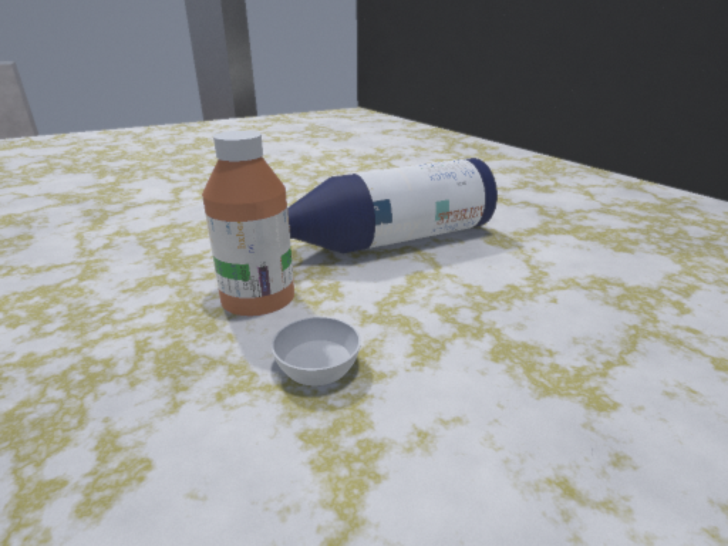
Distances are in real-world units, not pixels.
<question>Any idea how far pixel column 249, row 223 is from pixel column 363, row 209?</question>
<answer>114 mm</answer>
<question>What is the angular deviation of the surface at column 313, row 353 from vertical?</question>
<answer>90 degrees</answer>
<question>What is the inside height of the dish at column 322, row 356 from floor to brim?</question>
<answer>14 mm</answer>
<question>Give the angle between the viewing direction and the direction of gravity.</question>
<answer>62 degrees</answer>
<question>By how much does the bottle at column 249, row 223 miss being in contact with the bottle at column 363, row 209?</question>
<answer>12 mm</answer>
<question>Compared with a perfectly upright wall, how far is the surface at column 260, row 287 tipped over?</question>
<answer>0 degrees</answer>
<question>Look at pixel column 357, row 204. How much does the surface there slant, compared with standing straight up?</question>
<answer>33 degrees</answer>
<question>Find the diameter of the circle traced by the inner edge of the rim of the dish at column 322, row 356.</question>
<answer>50 mm</answer>
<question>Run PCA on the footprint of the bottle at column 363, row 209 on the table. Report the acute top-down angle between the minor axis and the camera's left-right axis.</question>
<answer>65 degrees</answer>
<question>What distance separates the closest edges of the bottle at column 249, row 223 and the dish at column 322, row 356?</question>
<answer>43 mm</answer>
